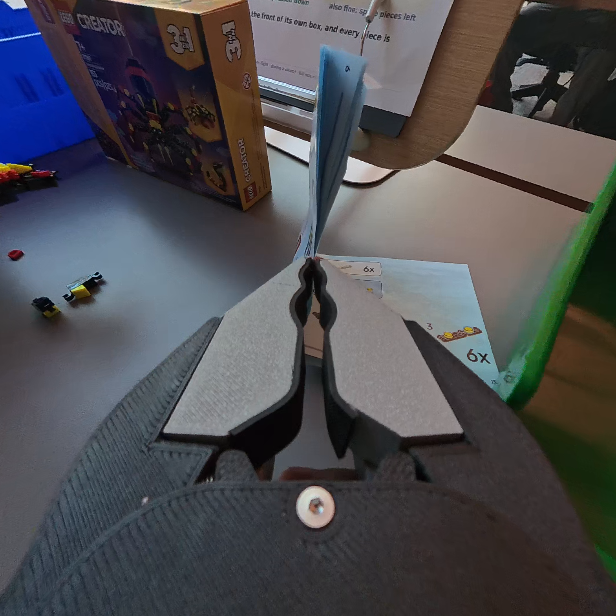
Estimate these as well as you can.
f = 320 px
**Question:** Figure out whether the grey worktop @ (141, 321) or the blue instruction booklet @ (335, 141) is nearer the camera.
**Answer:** blue instruction booklet

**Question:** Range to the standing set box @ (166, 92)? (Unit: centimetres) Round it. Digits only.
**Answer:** 23

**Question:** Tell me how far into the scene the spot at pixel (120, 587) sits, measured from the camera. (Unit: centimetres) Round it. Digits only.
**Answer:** 4

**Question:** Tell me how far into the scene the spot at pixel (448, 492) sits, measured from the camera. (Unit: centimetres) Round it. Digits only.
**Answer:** 5

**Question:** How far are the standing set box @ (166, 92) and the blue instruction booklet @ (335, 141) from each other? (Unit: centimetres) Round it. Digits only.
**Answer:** 19

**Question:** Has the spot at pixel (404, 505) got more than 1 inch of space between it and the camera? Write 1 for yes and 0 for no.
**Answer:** 1

